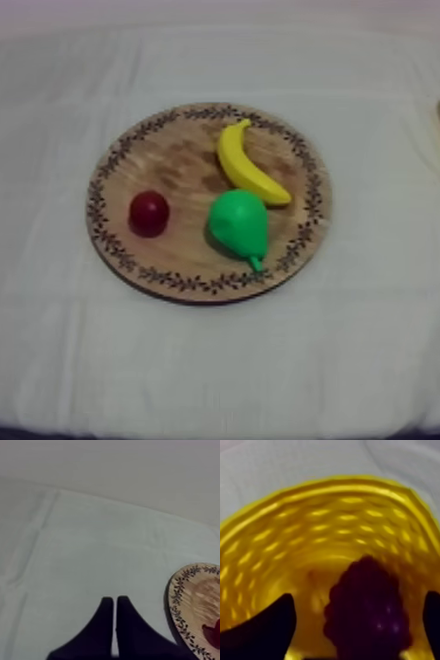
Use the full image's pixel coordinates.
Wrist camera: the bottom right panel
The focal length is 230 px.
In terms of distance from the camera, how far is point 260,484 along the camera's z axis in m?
0.29

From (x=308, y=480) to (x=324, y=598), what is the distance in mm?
155

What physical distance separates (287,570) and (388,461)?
0.20 metres

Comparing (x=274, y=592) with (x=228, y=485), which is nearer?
(x=274, y=592)

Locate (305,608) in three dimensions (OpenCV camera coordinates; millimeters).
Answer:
(-25, 57, 219)

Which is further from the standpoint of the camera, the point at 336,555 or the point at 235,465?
the point at 235,465

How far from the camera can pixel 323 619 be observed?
0.21 m

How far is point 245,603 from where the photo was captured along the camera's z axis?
0.19 meters

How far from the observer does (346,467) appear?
29.0cm

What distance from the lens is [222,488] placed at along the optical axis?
0.960 ft

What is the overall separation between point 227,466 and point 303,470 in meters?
0.12

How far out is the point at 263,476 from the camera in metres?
0.29

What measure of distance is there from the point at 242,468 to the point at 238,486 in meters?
0.03

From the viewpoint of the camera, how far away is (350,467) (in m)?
0.29

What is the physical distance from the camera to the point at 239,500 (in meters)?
0.28

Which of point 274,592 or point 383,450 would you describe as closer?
point 274,592

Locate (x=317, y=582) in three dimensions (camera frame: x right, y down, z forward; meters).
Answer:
(-0.012, 0.031, 0.220)
